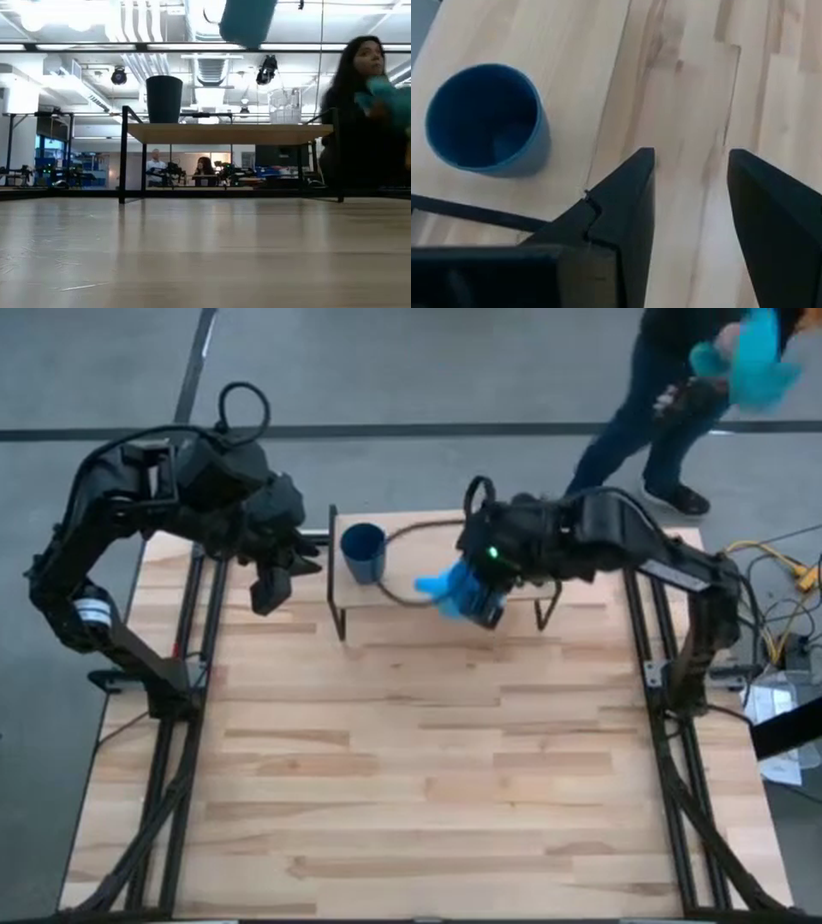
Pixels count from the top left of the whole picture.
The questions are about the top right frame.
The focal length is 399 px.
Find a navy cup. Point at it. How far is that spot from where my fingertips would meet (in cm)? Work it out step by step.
Where the fingertips would meet: pixel (694, 165), depth ≈ 11.0 cm
Navy cup: pixel (487, 120), depth ≈ 34.1 cm
Ahead = object depth − fingertip depth = 34.1 − 11.0 = 23.1 cm
Right of the fingertips ≈ -15.6 cm
Down from the fingertips ≈ 0.2 cm
Distance = √(ahead² + right² + down²) = √(23.1² + (-15.6)² + 0.2²) = 27.9 cm
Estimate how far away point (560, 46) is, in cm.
40.9
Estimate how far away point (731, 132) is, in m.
0.540
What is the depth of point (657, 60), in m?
0.574
